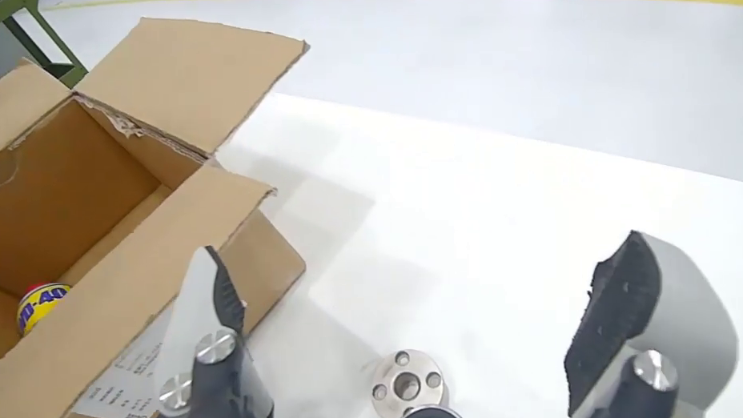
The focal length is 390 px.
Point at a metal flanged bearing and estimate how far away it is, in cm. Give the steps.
Location: (408, 379)
Endpoints: (371, 398), (439, 370)
Size in the image = √((439 − 371)² + (398 − 370)²) = 74 px
True size ≈ 5.8 cm
Depth = focal length × true size ÷ size in the image = 390 × 5.8 ÷ 74 = 30.6 cm
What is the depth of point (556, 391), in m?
0.285
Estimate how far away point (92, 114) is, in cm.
43.8
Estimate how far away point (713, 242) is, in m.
0.313
